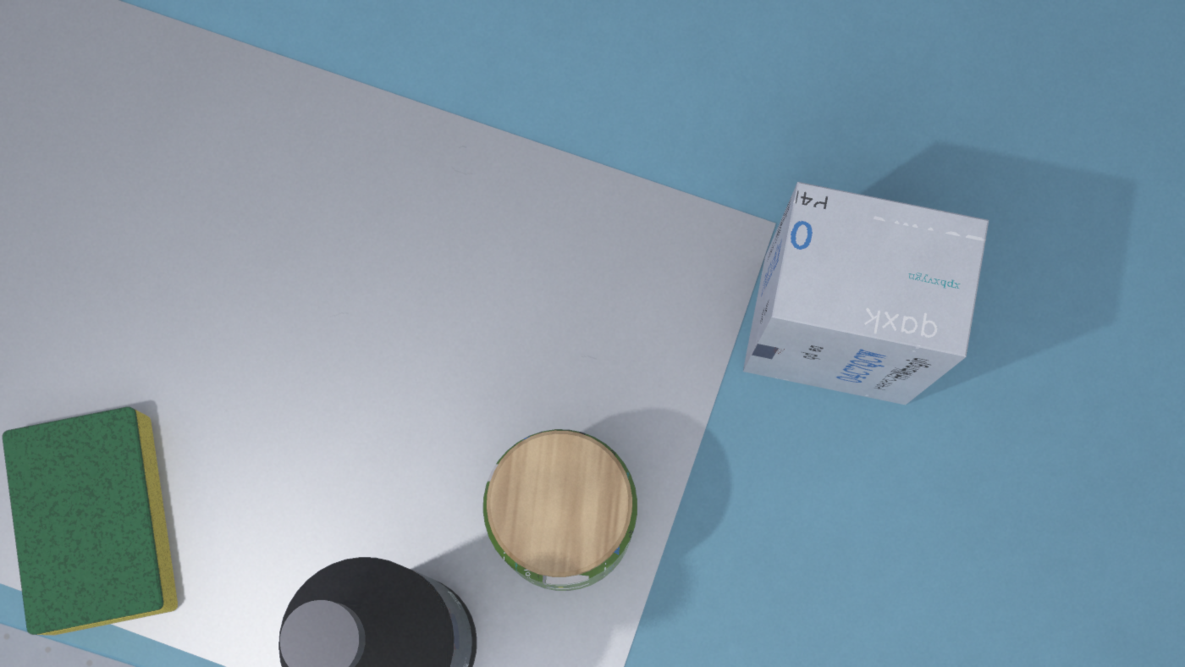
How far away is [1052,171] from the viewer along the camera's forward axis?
95.5 cm

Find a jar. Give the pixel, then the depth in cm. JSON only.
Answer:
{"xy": [560, 509], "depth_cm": 79.5}

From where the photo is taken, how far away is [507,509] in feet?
2.610

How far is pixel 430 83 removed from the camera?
0.966 m

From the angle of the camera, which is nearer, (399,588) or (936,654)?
(399,588)

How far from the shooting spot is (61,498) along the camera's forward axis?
0.878 meters

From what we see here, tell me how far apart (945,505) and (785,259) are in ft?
0.713

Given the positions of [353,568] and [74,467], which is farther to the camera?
[74,467]

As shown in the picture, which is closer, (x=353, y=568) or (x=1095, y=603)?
(x=353, y=568)

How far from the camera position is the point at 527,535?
2.601 feet

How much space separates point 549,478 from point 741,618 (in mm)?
173

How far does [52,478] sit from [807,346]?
42.0 cm

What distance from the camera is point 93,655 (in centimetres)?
158.2

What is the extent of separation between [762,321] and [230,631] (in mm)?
347

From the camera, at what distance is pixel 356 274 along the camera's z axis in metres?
0.941

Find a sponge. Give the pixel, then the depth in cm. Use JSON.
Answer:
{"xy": [89, 521], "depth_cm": 87.6}

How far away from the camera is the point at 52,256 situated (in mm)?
943

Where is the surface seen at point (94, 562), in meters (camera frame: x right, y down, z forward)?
(-0.273, 0.125, 0.871)

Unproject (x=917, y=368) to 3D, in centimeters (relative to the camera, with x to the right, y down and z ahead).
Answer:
(16.8, 1.8, 82.3)
